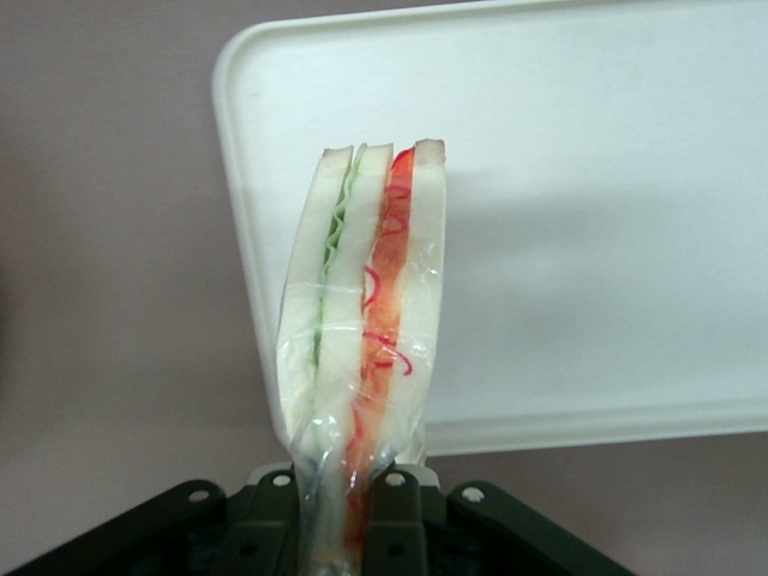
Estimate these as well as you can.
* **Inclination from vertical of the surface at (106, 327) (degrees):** 90
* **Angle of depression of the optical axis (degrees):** 73
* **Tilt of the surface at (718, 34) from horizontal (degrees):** 0
